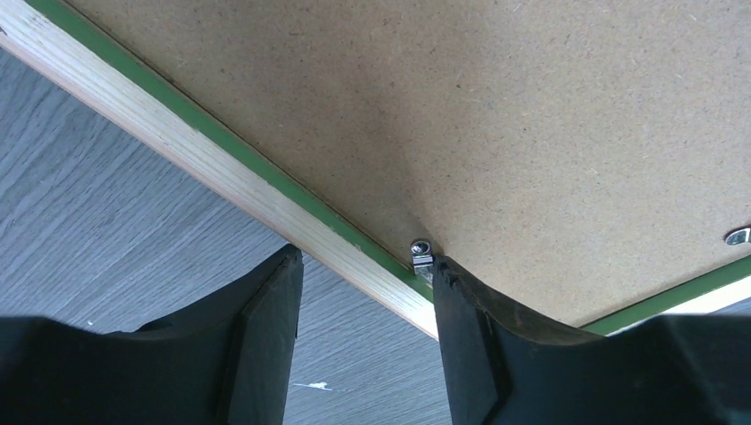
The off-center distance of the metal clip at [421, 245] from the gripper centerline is 2 cm right.
